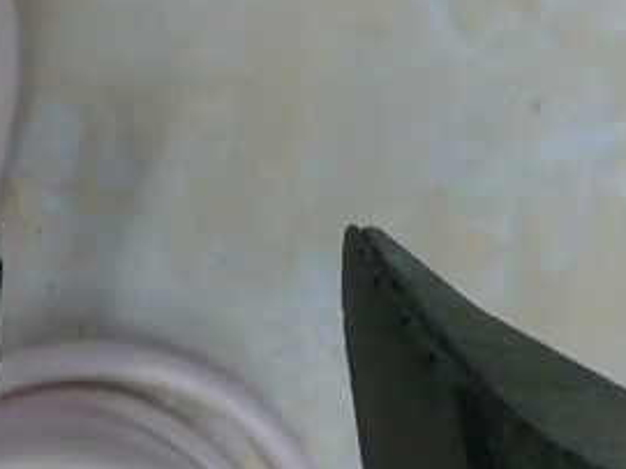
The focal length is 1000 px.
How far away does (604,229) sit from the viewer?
9.35 inches

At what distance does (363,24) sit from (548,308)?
2.99 inches

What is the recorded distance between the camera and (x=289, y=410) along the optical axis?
21.3 cm

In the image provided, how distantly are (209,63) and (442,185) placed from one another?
5.8 centimetres

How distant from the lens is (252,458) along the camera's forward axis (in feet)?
0.69

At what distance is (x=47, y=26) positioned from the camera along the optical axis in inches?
7.34

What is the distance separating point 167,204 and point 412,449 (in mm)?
104

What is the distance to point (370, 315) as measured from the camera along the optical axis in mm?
125

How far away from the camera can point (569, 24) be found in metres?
0.23

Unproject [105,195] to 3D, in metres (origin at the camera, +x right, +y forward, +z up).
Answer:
(-0.041, 0.194, 0.008)

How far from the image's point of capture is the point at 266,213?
0.21 metres

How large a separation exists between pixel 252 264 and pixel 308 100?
0.04 meters

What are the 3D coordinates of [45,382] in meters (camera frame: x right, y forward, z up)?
(-0.050, 0.185, -0.028)

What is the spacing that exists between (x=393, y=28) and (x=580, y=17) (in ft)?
0.15

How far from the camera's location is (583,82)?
0.762 feet

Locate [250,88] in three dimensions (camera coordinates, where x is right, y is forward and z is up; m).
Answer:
(-0.013, 0.203, 0.030)

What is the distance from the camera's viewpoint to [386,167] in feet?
0.71
